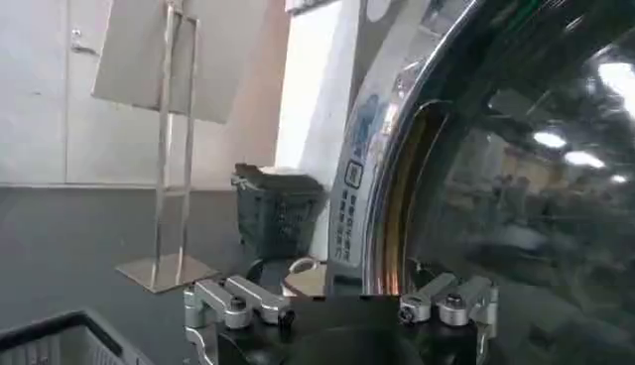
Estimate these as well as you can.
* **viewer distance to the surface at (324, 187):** 159.8 cm
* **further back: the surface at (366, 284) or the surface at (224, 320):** The surface at (366, 284)
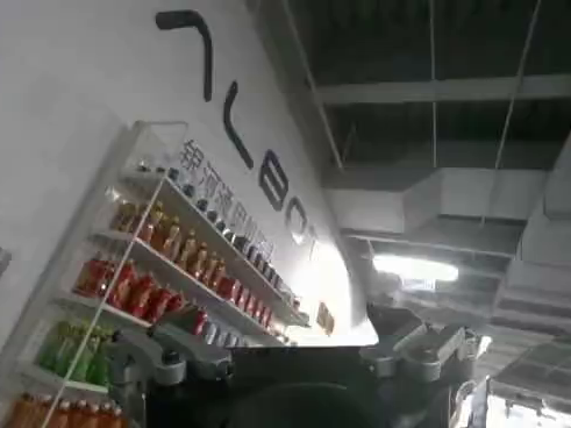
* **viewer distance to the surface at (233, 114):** 299.9 cm
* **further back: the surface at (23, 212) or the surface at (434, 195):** The surface at (434, 195)
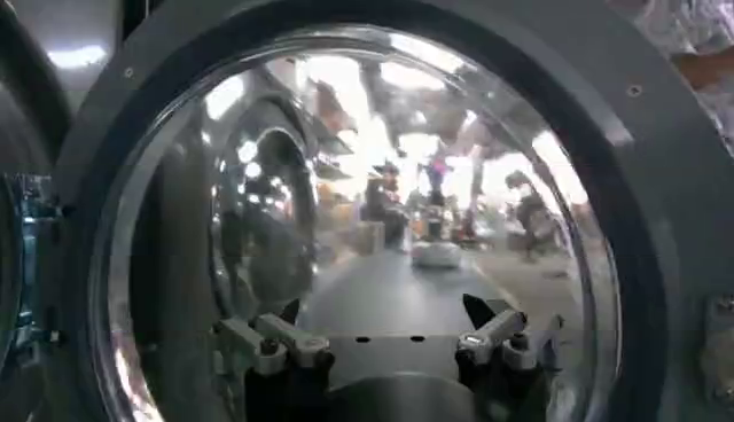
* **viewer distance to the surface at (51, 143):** 35.2 cm
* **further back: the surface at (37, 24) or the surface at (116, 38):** The surface at (116, 38)
